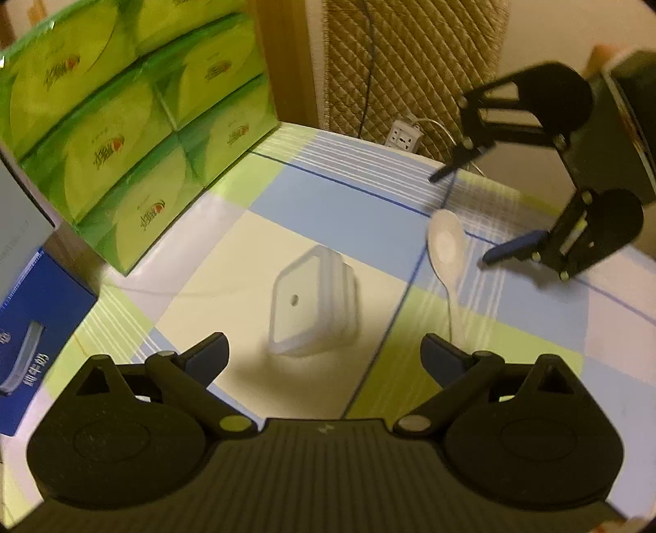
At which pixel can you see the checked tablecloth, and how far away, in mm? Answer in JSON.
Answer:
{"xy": [287, 205], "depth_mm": 293}

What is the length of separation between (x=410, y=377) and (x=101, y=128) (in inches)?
12.02

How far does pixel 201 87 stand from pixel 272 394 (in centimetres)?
27.8

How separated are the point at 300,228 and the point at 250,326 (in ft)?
0.327

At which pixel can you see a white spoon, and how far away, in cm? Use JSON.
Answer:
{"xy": [445, 249], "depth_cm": 24.4}

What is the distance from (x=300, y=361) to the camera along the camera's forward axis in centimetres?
20.9

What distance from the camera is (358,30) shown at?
0.557m

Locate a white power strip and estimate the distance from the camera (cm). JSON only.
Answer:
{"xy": [404, 137], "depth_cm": 66.0}

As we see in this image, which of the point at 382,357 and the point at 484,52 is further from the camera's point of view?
the point at 484,52

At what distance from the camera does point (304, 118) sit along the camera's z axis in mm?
821

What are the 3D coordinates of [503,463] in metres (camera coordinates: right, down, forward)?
(0.034, 0.039, 0.042)

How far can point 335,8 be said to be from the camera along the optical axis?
52.9 cm

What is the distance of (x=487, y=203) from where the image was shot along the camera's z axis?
277 mm

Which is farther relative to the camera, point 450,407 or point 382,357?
point 382,357

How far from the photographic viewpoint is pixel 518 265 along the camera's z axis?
0.768 feet

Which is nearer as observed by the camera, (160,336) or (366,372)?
(366,372)

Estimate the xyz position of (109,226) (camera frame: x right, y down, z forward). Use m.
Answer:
(-0.197, -0.031, 0.226)

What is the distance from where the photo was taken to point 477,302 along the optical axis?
0.221 meters

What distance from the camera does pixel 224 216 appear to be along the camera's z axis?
29.3 centimetres

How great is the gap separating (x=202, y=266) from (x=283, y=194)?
10.7cm
